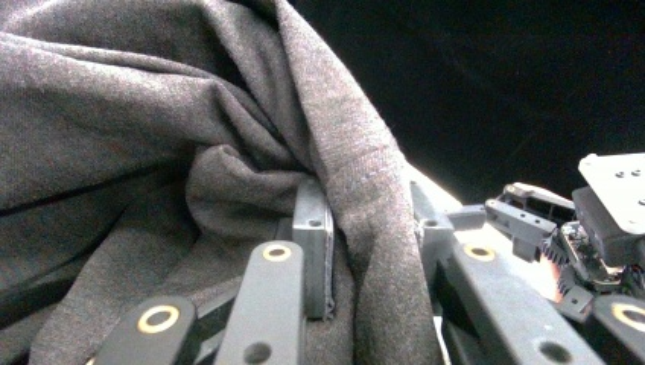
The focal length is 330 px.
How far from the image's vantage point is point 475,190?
1.12 meters

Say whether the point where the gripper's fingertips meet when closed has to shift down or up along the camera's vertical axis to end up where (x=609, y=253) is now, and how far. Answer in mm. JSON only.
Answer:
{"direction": "down", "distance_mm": 33}

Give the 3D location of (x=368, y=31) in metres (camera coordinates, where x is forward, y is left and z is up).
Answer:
(1.191, -0.166, 0.549)

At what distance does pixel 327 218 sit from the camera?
86 mm

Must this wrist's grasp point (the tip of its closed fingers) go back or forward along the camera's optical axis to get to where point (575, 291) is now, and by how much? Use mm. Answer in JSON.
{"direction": "forward", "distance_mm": 88}

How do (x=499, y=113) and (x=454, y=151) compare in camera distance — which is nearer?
(x=499, y=113)

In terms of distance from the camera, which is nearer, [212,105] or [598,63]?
[212,105]

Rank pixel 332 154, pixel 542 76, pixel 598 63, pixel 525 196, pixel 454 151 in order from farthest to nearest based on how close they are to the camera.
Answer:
1. pixel 454 151
2. pixel 542 76
3. pixel 598 63
4. pixel 525 196
5. pixel 332 154

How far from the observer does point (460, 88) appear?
1.06 meters

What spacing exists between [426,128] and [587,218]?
1.01 m

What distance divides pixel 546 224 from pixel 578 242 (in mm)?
24

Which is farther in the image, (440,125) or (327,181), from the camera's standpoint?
(440,125)

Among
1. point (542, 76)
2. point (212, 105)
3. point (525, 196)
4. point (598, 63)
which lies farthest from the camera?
point (542, 76)

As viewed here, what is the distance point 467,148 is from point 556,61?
0.34 m

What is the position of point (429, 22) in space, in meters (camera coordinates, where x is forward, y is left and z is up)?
(1.059, -0.344, 0.519)

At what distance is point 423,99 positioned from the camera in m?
1.14

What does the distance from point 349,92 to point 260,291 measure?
2.27 inches

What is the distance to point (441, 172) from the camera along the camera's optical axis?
1173 millimetres

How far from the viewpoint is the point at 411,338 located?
68 mm

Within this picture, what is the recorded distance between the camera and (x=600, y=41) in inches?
32.65

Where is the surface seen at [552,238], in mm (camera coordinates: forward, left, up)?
(230, -162, -39)

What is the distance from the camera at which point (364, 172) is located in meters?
0.09

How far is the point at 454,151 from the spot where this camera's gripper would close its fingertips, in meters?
1.11

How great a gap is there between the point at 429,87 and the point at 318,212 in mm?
1143

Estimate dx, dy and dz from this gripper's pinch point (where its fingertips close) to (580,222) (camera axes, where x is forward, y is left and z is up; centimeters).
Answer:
(9.9, -15.7, -1.9)

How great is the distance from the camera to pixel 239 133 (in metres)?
0.11
